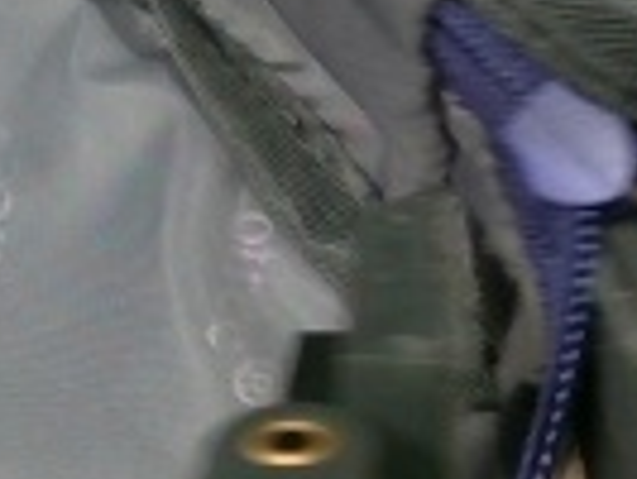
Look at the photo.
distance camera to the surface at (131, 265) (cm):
13.5
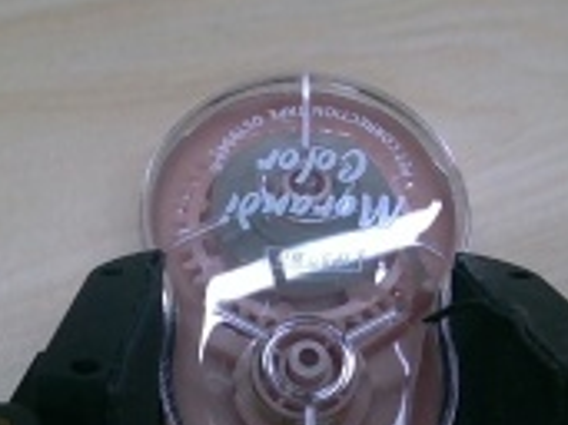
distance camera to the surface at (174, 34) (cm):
15.6
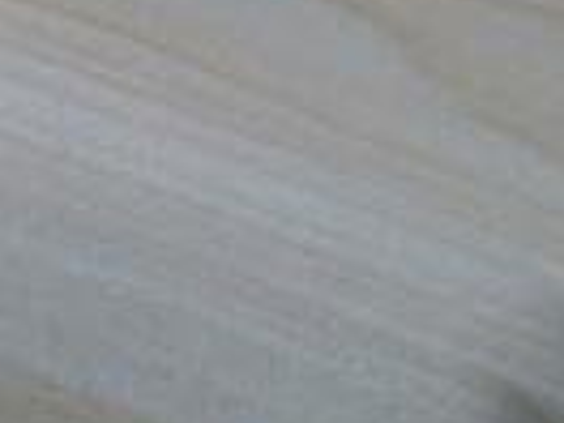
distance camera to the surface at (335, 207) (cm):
11.8
